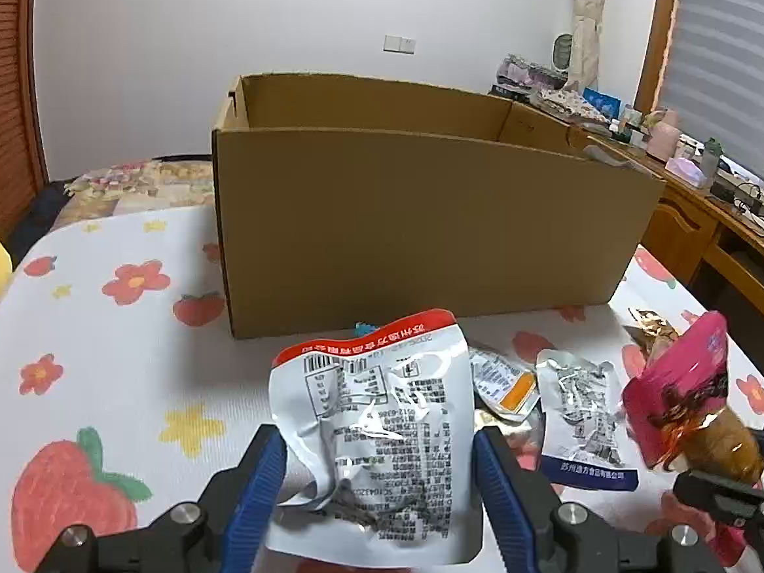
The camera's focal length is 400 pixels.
(1) How much is the width of the white packet at (376, 412)?
Solution: 0.054 m
(2) Let me know the depth of the white packet at (376, 412).
Solution: 0.112 m
(3) Kindly provide the distance between the cardboard box at (368, 199) and the white packet at (376, 412).
Solution: 0.113 m
